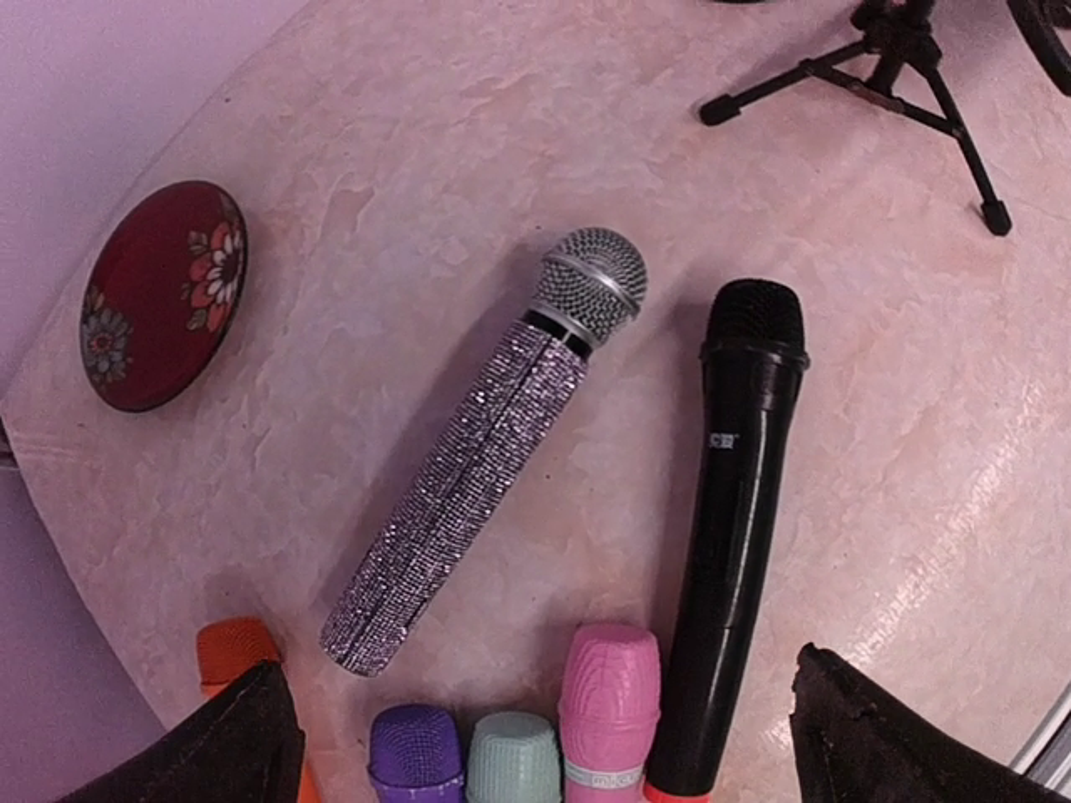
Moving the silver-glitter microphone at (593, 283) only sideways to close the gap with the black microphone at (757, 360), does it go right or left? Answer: Right
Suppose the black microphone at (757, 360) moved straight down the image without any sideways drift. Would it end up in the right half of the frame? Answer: Yes
